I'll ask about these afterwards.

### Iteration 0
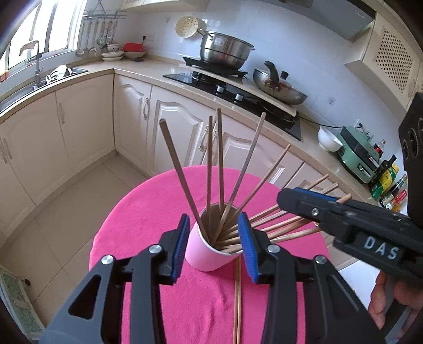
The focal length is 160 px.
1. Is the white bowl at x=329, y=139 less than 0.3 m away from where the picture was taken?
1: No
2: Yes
1
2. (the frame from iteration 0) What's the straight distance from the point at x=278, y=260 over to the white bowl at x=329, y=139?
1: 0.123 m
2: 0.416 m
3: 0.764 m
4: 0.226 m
3
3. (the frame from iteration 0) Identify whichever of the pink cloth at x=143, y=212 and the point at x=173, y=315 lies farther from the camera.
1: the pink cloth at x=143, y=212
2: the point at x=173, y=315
1

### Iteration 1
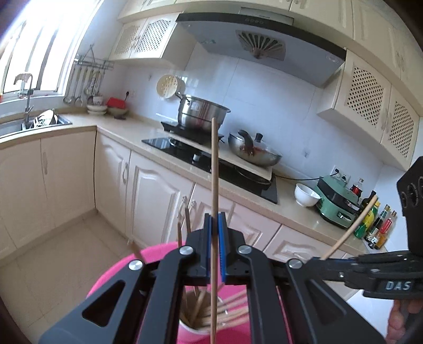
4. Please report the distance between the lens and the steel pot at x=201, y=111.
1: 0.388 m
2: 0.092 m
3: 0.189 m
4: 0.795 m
4
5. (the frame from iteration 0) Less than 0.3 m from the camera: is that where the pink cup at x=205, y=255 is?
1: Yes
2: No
1

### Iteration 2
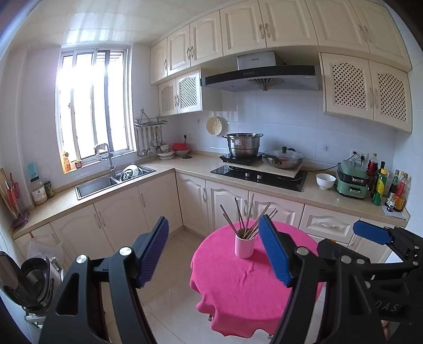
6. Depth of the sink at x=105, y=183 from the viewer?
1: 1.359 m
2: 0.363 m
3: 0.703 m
1
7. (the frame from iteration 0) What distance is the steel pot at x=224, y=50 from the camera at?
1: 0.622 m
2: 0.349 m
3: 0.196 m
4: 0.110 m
1
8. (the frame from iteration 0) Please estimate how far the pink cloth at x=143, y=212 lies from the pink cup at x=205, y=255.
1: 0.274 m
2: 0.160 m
2
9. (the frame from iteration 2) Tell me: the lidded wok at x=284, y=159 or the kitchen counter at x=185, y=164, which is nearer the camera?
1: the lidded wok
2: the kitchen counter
1
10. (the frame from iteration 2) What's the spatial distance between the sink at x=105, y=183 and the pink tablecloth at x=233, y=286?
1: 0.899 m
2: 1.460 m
2
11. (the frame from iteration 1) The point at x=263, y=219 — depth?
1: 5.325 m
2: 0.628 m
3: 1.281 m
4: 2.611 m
2
